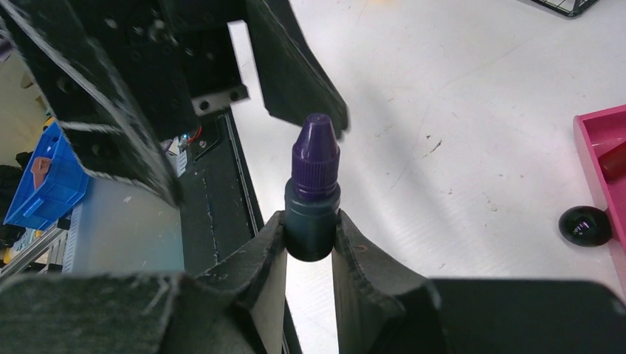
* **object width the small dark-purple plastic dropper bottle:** 2 centimeters
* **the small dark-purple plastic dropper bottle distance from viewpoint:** 11 centimeters
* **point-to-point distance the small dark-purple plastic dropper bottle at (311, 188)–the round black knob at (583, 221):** 23 centimeters
